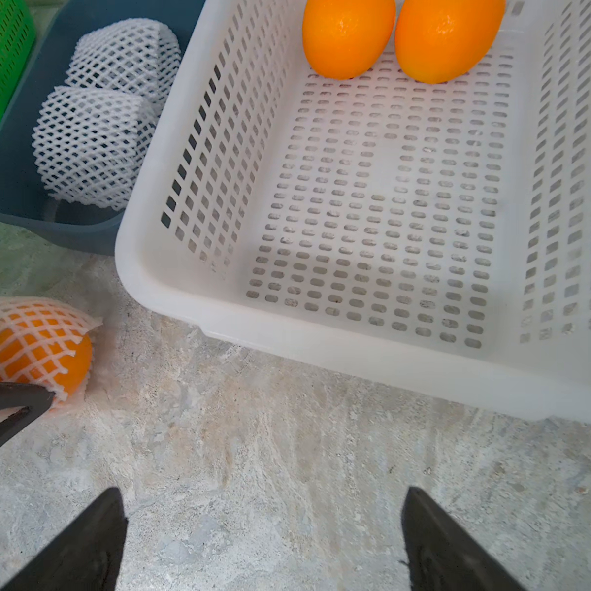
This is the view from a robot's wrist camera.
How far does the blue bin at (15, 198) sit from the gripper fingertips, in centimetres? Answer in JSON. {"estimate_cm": 32.3}
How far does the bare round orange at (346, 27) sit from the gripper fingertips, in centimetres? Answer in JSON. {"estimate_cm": 31.8}
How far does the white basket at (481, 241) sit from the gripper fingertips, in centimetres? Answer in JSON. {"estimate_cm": 24.1}
